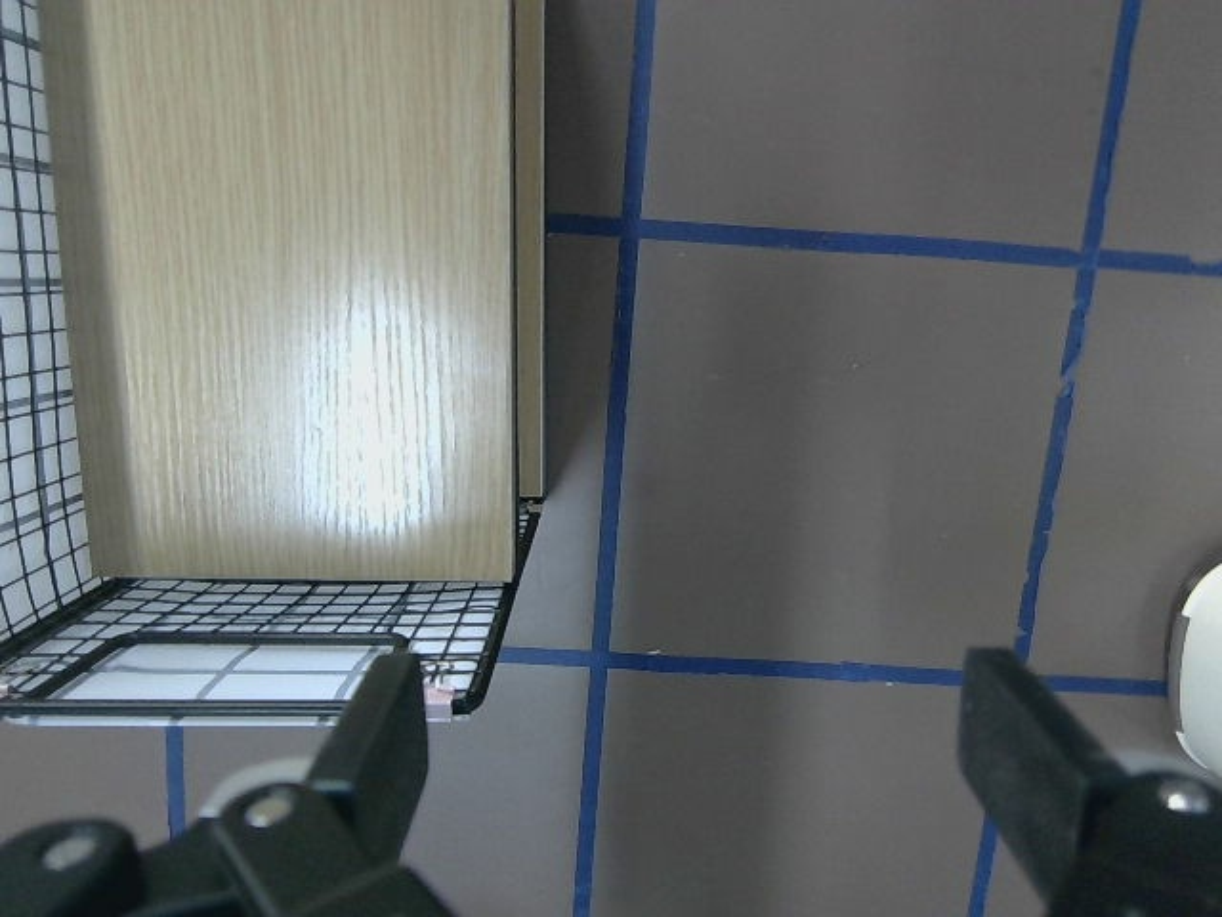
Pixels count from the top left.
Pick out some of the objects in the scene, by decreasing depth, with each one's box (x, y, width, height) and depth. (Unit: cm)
1. light wooden board: [514, 0, 32, 497], 41.8 cm
2. light wooden board: [42, 0, 475, 581], 37.4 cm
3. black wire basket: [0, 0, 540, 722], 35.6 cm

